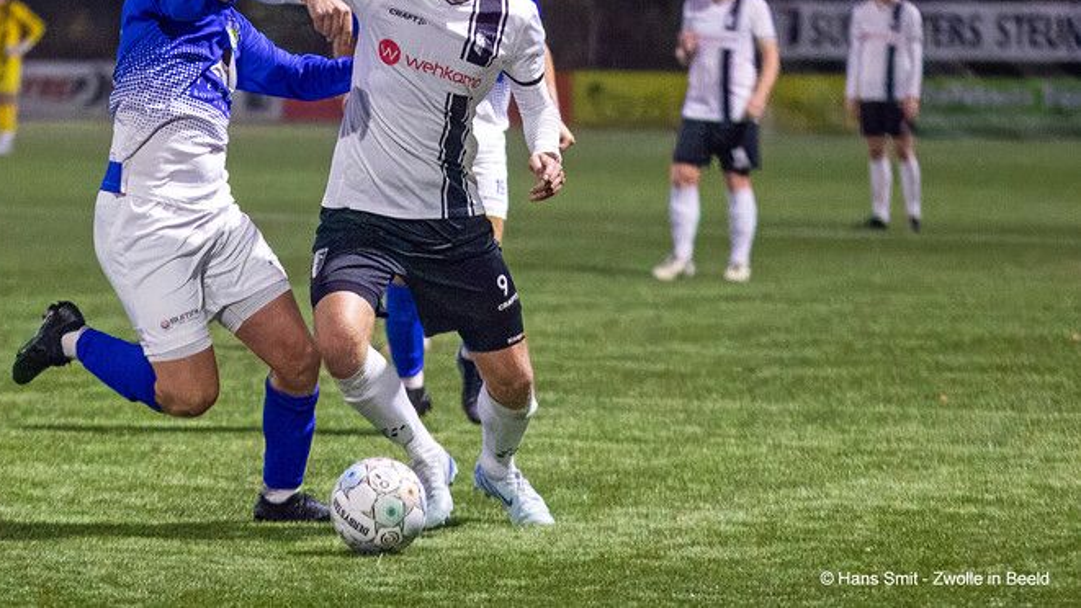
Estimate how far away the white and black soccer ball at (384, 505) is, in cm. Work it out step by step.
Edges: (376, 456), (376, 554)
Real span ≈ 27.3 cm
Span in pixels = 554 − 456 = 98 px
Focal length ≈ 4560 px
Depth = focal length × real span ÷ span in pixels = 4560 × 27.3 ÷ 98 = 1270.3 cm
